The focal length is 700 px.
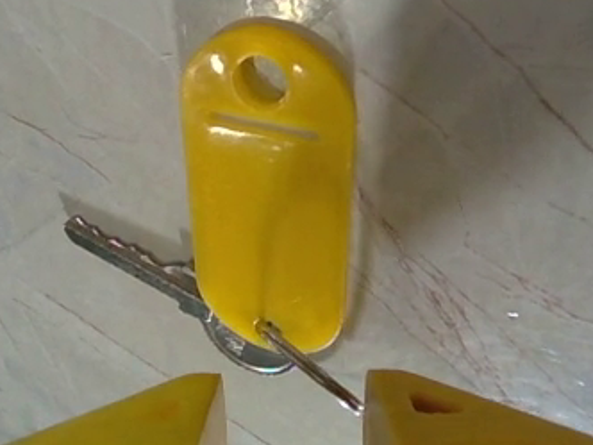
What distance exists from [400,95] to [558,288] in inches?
1.15

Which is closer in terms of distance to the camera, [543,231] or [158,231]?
[543,231]

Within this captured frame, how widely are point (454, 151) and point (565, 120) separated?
1.2 cm

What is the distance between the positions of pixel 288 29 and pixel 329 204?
0.071 ft

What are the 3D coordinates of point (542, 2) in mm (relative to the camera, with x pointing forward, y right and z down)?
(63, 23, -20)

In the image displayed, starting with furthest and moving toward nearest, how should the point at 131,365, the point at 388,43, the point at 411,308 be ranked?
the point at 131,365 > the point at 411,308 > the point at 388,43

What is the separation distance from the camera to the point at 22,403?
16.0 centimetres

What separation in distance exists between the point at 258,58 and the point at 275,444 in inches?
2.97

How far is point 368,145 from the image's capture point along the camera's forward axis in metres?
0.081

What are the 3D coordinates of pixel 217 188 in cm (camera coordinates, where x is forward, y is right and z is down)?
(8.7, -1.0, -0.4)

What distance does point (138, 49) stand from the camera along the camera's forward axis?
0.086 metres

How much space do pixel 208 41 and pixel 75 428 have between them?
0.045 m

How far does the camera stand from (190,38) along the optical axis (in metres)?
0.081

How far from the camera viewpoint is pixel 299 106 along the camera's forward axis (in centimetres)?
7.7

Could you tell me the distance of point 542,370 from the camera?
3.59 inches

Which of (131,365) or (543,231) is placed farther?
(131,365)

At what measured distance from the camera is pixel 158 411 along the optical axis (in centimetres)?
8.3

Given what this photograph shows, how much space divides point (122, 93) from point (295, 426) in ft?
0.207

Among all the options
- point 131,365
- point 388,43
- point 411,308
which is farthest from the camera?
point 131,365

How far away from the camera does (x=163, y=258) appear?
10.9 cm

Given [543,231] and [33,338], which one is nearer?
[543,231]

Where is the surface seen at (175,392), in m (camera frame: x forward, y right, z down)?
(0.087, -0.015, 0.020)

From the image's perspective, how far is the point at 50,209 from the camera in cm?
11.3
